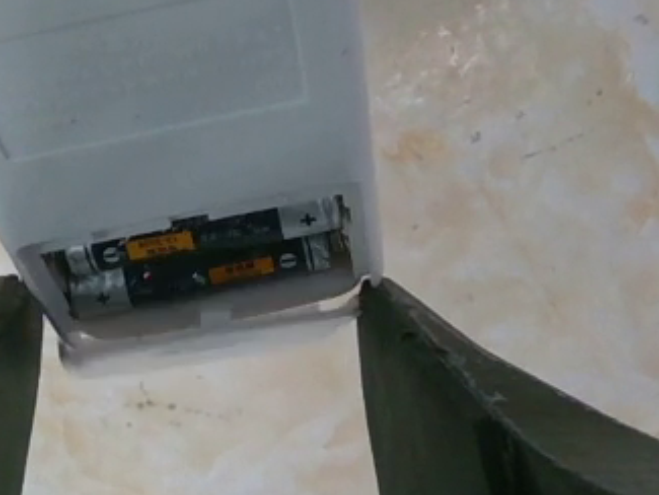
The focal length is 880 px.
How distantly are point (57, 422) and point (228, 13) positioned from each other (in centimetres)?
23.2

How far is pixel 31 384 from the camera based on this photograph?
0.14m

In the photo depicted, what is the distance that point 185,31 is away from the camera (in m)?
0.09

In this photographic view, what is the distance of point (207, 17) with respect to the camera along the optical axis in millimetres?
91

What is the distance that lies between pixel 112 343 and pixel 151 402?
0.515ft

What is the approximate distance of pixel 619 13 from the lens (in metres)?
0.21

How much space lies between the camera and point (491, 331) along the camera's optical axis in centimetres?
26.1

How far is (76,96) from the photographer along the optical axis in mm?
96

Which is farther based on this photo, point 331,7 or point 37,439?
point 37,439

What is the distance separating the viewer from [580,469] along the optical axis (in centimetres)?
7.5

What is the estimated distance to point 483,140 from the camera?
22.9 centimetres

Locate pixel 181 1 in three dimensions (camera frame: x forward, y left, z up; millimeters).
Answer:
(89, 16, 26)

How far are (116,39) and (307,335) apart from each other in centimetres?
6.2

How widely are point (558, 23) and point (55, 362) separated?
18.0cm

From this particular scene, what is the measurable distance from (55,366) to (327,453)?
0.09 metres

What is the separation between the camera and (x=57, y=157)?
0.10m

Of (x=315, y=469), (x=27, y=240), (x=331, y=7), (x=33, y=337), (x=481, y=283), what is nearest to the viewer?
(x=331, y=7)

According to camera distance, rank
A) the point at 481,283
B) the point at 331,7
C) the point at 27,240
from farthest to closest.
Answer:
the point at 481,283 > the point at 27,240 > the point at 331,7

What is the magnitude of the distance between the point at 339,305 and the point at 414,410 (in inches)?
1.24

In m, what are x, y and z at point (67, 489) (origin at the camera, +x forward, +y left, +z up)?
(0.308, 0.093, -0.085)

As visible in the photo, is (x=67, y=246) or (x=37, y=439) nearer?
(x=67, y=246)

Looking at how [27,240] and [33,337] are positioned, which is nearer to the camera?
[27,240]

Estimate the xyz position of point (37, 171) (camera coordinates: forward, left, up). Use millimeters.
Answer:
(104, 36, 9)
